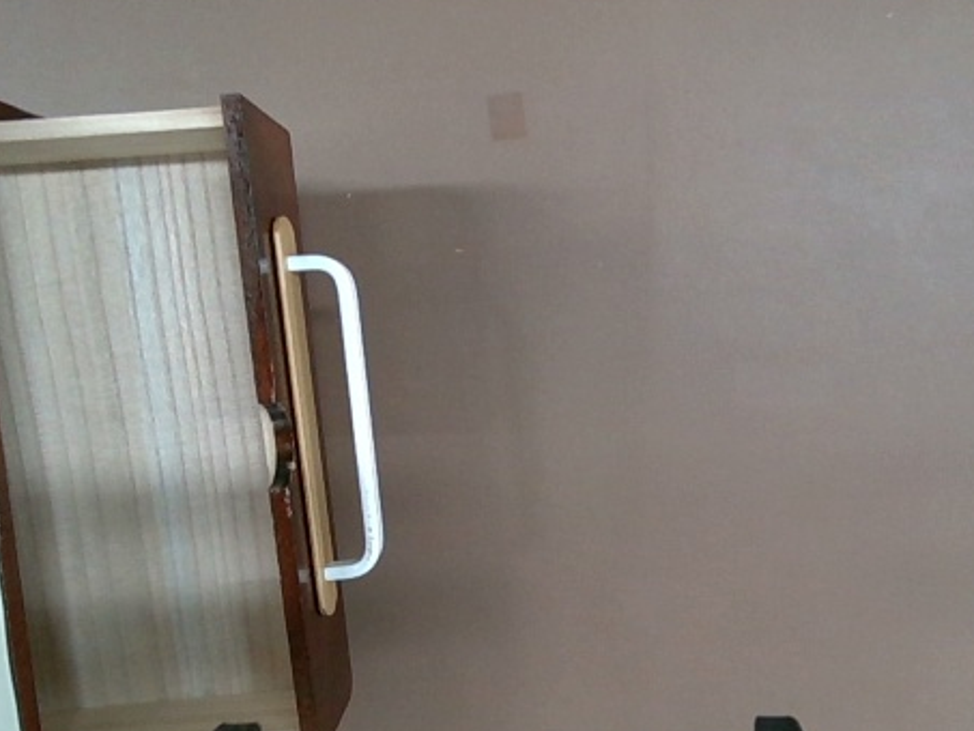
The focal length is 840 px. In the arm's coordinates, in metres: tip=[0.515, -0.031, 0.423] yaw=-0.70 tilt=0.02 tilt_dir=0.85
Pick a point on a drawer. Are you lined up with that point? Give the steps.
Drawer: pixel (132, 459)
Spot straight below the gripper: (544, 416)
Gap right in the image ≈ -0.208 m
Gap up in the image ≈ 0.001 m
Image right, in the arm's axes = (cos(yaw), sin(yaw)) = (cos(-0.70), sin(-0.70)) = (0.765, -0.644)
Image up, in the arm's axes = (-sin(yaw), cos(yaw)) = (0.644, 0.765)
Move = gap right × image right + gap up × image up = -0.208 × (0.765, -0.644) + 0.001 × (0.644, 0.765) = (-0.158, 0.135) m
Goal = tip + move = (0.515, -0.031) + (-0.158, 0.135) = (0.357, 0.104) m
Length of the move = √((-0.158)² + 0.135²) = 0.208 m
Lined up (within 0.02 m)? 0.208 ≥ 0.02, so no
